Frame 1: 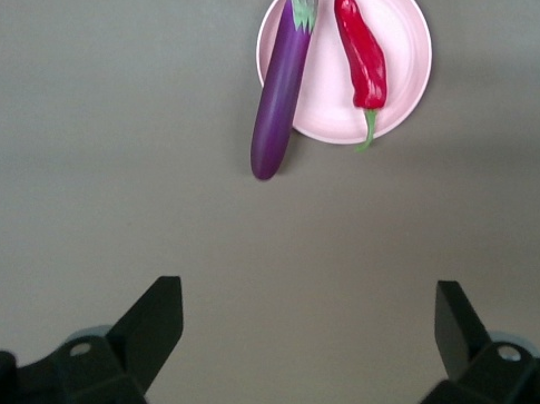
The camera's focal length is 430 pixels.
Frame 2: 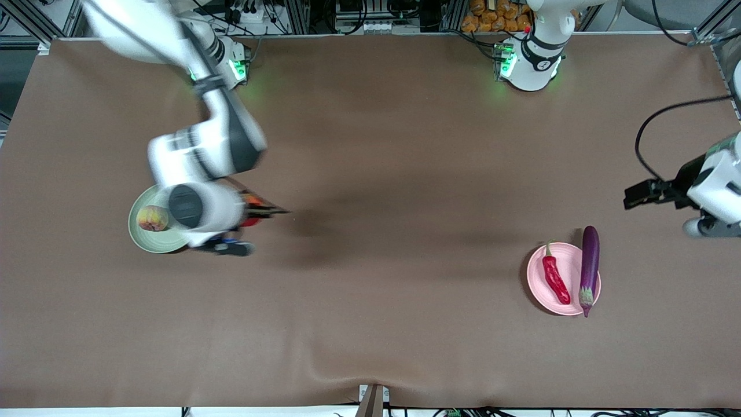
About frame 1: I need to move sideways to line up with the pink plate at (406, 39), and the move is 0.09 m to the right.
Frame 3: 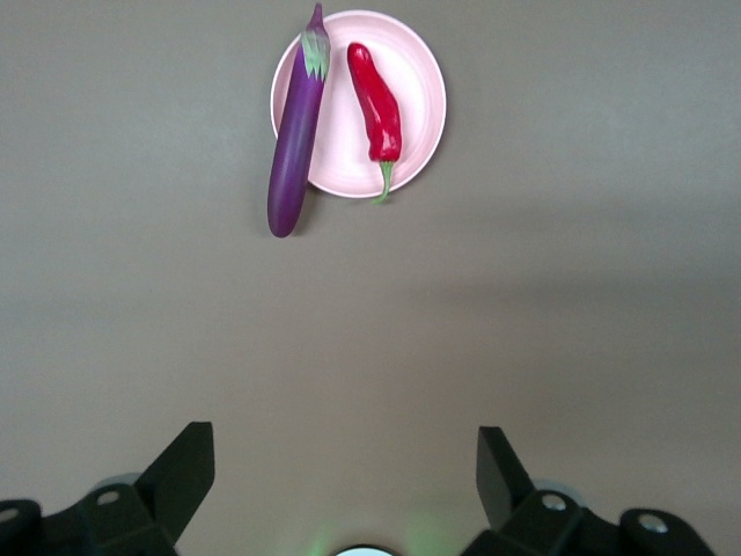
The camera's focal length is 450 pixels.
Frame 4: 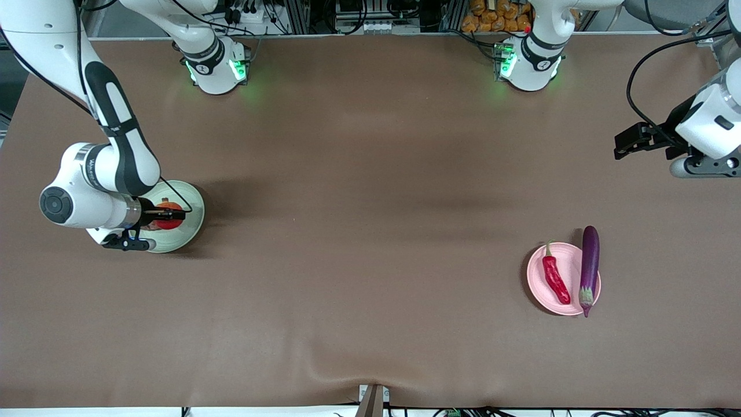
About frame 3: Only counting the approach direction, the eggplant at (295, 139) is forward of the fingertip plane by 0.33 m.
